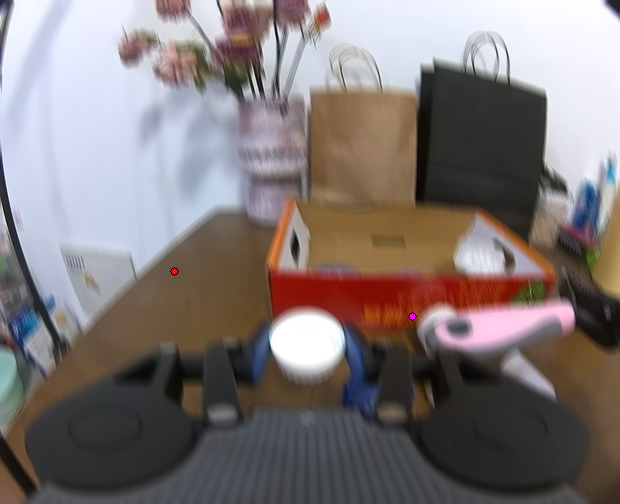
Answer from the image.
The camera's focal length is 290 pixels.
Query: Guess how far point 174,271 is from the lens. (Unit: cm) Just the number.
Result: 39.3
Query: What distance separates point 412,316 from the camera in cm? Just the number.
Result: 27.3
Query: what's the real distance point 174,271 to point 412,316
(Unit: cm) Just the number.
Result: 32.7
